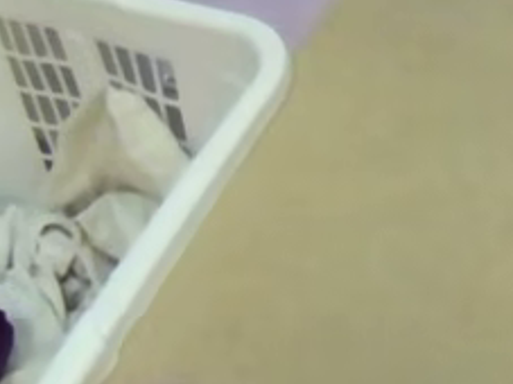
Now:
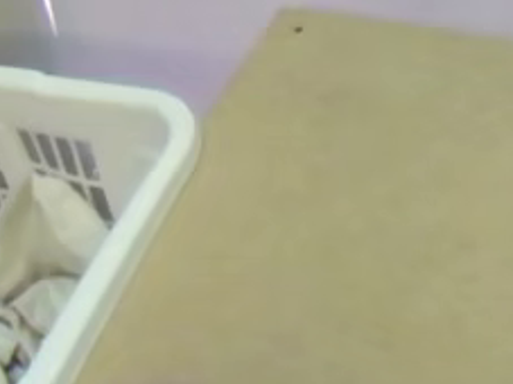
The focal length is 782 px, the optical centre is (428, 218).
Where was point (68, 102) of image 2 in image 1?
[152, 19]
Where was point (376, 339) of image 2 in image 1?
[454, 307]
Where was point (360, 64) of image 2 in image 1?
[459, 11]
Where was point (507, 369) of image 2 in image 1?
out of view
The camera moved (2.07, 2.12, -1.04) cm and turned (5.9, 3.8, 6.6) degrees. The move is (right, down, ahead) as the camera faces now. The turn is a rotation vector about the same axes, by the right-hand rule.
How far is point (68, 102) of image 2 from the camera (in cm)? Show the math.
Match in image 1: (152, 19)
Lens distortion: too large to triangulate
Depth by eye ~ 50.3 cm
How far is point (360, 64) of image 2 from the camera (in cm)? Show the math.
Match in image 1: (459, 11)
Lens distortion: too large to triangulate
Depth by eye ~ 52.5 cm
